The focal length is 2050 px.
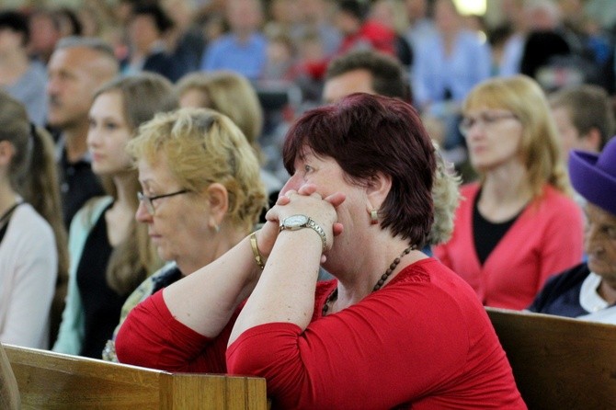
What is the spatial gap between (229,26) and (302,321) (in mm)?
19119

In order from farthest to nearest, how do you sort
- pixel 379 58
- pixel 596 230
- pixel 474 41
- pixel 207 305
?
1. pixel 474 41
2. pixel 379 58
3. pixel 596 230
4. pixel 207 305

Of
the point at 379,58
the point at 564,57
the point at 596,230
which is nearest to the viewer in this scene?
the point at 596,230

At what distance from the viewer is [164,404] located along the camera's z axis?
3750 mm

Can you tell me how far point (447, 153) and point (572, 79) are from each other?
3.85 ft

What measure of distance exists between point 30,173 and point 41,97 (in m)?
6.14

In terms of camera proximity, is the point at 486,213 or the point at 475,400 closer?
the point at 475,400

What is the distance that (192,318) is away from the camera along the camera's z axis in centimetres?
450

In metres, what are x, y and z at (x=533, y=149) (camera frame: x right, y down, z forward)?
(0.96, -0.24, 8.71)

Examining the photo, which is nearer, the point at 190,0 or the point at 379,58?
the point at 379,58

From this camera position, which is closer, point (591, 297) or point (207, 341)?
point (207, 341)

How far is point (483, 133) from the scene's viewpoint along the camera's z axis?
8812mm

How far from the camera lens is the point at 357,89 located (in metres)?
8.71

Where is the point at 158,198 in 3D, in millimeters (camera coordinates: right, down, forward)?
(-417, -19, 5719)

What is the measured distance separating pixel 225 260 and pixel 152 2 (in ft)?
57.8

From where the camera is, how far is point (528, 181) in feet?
28.4

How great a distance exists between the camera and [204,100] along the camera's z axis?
8859mm

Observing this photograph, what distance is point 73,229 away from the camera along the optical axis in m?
8.16

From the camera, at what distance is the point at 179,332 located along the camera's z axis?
178 inches

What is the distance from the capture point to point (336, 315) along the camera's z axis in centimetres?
387

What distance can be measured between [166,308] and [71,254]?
3.46 metres

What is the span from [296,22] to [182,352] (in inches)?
724

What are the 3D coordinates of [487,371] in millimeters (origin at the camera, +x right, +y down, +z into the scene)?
(353, 328, 4023)
